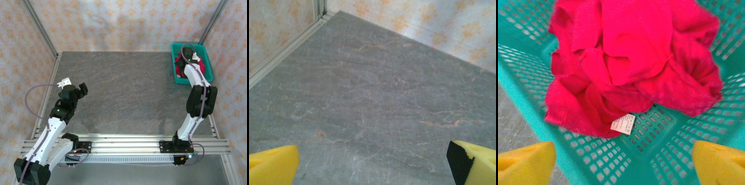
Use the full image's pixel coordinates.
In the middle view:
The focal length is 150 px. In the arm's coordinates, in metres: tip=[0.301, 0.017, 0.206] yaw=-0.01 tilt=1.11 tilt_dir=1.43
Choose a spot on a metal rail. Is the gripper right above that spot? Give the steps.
Metal rail: pixel (283, 50)
Spot straight below the gripper: (343, 183)
Gap right in the image ≈ -0.188 m
Gap up in the image ≈ 0.298 m
Image right, in the arm's axes = (cos(yaw), sin(yaw)) = (cos(-0.01), sin(-0.01)) = (1.000, -0.010)
Image up, in the arm's axes = (-sin(yaw), cos(yaw)) = (0.010, 1.000)
Move = gap right × image right + gap up × image up = -0.188 × (1.000, -0.010) + 0.298 × (0.010, 1.000) = (-0.185, 0.300) m
Goal = tip + move = (0.301, 0.017) + (-0.185, 0.300) = (0.116, 0.317) m
Distance to move = √((-0.185)² + 0.300²) = 0.352 m
Lined up (within 0.02 m)? 0.352 ≥ 0.02, so no
